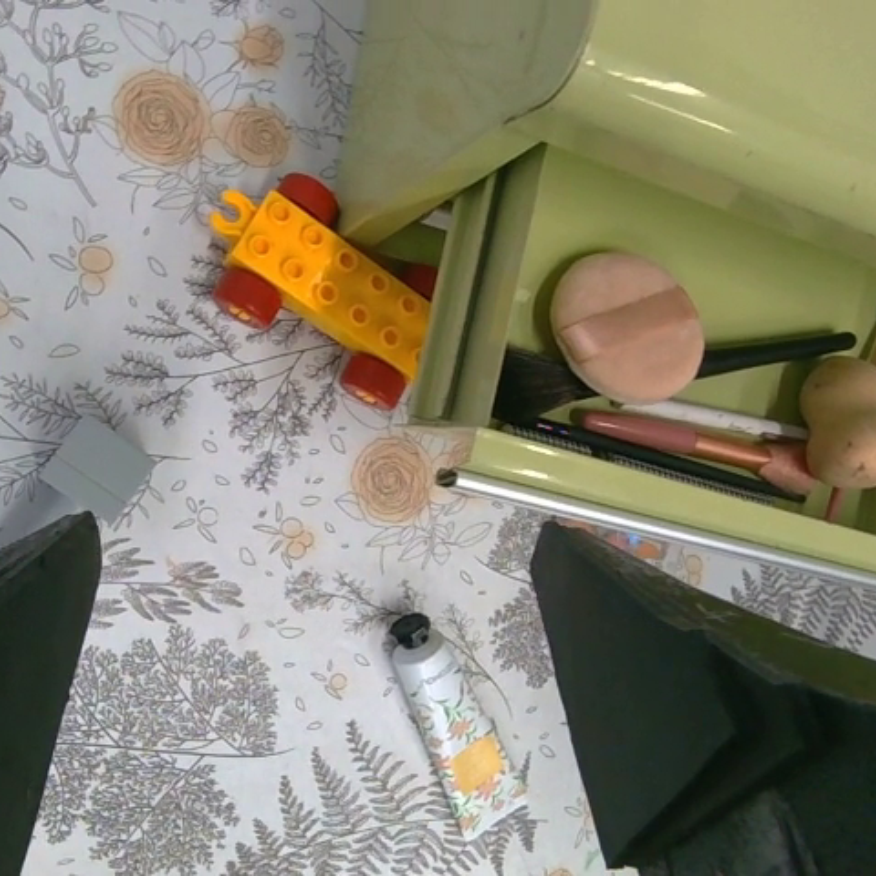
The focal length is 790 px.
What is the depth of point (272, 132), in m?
0.337
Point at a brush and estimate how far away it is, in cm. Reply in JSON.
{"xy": [541, 384], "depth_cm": 27.2}
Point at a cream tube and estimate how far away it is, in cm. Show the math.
Position in the image: (486, 789)
Edge pixels: (421, 734), (480, 709)
Apparent size = sqrt((480 - 421)^2 + (734 - 709)^2) = 64 px
True size: about 2.9 cm
Distance = focal length * true size / apparent size = 790 * 2.9 / 64 = 35.8 cm
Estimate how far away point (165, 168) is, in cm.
32.3
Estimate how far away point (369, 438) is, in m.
0.352
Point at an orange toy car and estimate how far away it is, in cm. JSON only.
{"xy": [298, 272], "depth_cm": 31.1}
